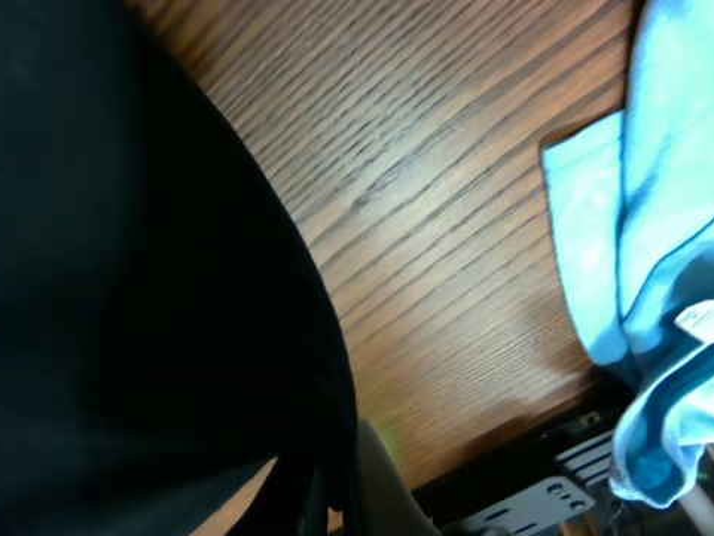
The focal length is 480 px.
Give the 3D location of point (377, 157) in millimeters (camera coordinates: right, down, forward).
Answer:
(6, -34, 147)

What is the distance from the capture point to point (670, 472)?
0.234m

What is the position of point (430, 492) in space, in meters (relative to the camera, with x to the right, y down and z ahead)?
(0.044, 0.135, 0.292)

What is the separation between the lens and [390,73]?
13.1 centimetres

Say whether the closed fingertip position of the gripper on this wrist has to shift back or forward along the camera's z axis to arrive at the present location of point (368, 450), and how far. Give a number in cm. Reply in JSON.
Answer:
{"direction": "back", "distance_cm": 1.9}

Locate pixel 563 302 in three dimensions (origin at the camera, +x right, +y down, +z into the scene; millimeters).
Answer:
(89, 15, 213)

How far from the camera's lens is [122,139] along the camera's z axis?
127 mm

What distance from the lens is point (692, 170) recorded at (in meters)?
0.160

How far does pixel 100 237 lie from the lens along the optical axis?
0.144 m

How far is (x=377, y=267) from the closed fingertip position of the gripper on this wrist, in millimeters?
89

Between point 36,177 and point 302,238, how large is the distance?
0.079m

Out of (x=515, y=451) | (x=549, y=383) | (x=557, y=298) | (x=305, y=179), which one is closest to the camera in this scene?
(x=305, y=179)

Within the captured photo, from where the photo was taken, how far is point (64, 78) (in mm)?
114

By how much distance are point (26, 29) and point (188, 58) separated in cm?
3.6

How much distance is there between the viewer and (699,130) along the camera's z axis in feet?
0.489

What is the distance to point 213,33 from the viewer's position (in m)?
0.115

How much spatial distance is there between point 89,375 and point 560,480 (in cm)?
24.2

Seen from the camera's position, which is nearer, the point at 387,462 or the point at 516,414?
the point at 387,462

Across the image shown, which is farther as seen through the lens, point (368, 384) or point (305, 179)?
point (368, 384)

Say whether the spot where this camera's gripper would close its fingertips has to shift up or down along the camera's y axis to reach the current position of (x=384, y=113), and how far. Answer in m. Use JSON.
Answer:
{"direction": "up", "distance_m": 0.078}

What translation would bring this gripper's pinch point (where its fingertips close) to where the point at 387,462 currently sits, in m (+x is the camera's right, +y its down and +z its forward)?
(0.009, -0.005, -0.022)

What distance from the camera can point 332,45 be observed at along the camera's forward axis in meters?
0.123

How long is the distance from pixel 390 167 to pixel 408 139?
0.034 ft

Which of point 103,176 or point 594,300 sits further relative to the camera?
point 594,300

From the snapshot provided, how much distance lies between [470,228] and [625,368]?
13.1cm

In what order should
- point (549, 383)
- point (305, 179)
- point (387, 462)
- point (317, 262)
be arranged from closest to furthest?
point (387, 462) → point (305, 179) → point (317, 262) → point (549, 383)

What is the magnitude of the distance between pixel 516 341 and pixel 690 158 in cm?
10.1
